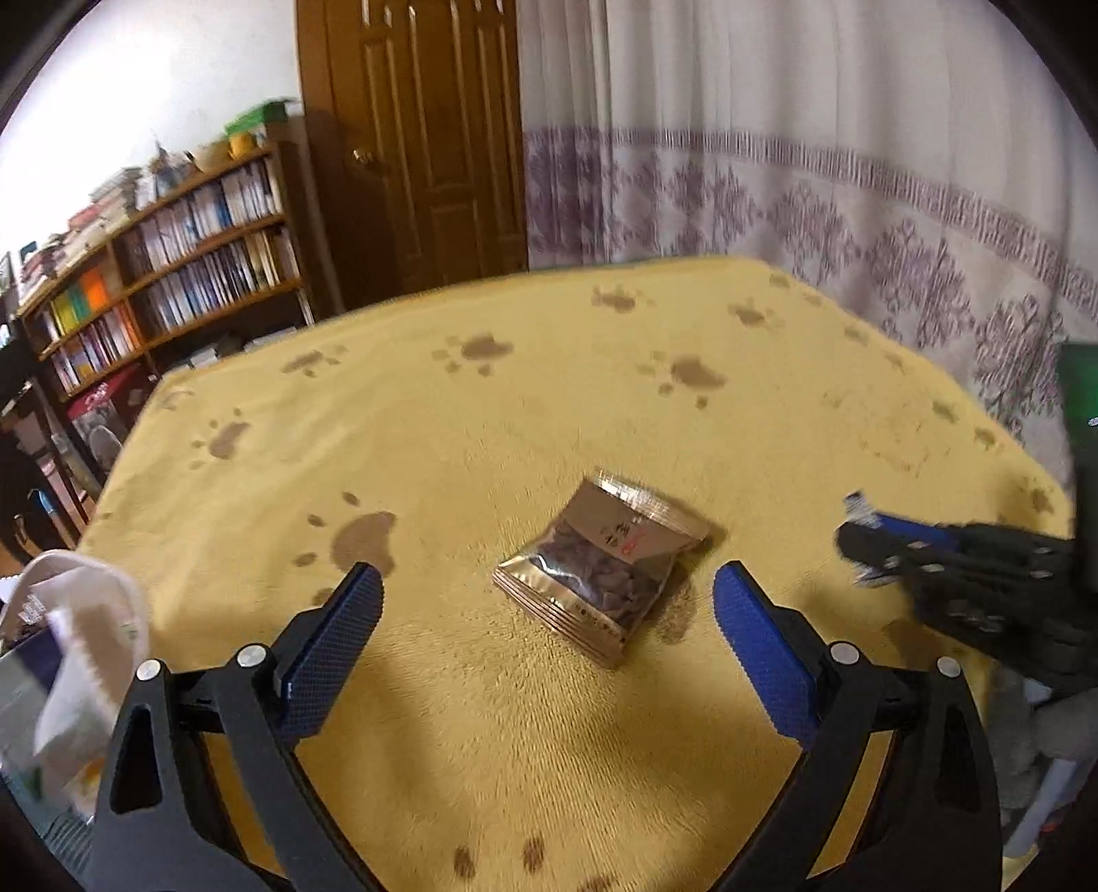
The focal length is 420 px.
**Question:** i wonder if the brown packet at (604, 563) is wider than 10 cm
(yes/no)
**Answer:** no

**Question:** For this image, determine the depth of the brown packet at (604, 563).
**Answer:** 16.6 cm

